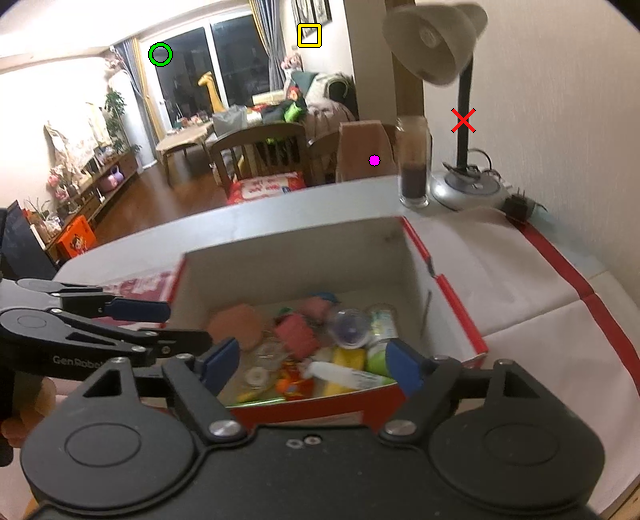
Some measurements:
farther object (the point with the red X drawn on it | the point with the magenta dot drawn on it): the point with the magenta dot drawn on it
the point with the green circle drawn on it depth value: 324 cm
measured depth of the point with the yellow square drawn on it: 255 cm
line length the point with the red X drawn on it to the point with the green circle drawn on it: 500 cm
